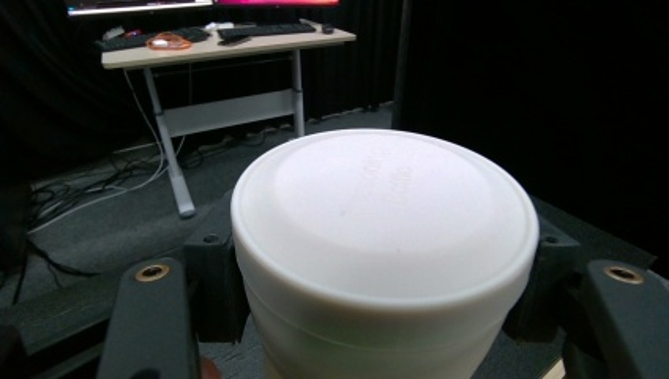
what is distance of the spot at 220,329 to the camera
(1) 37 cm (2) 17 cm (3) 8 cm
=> (3) 8 cm
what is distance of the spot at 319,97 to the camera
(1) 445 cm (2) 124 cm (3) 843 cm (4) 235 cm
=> (4) 235 cm
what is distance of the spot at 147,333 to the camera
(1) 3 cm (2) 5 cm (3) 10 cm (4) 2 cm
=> (2) 5 cm
